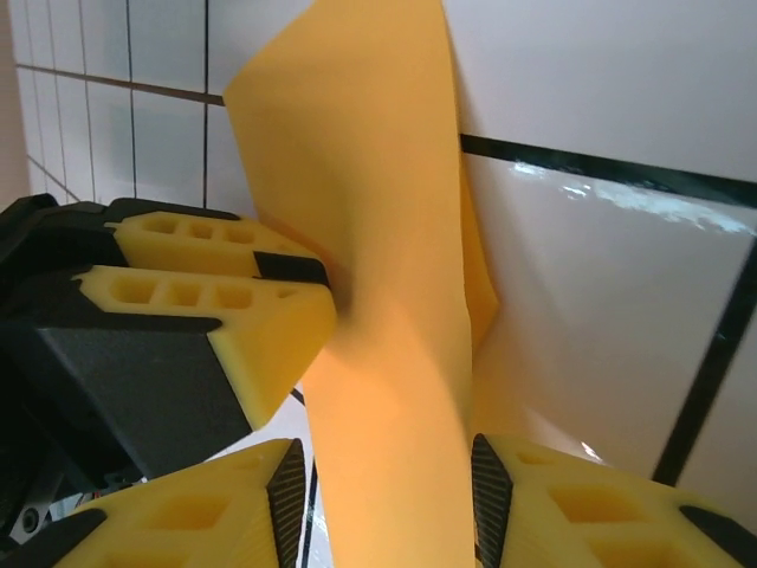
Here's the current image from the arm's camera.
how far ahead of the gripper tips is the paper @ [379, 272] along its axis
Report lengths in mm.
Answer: The paper @ [379, 272]: 53 mm.
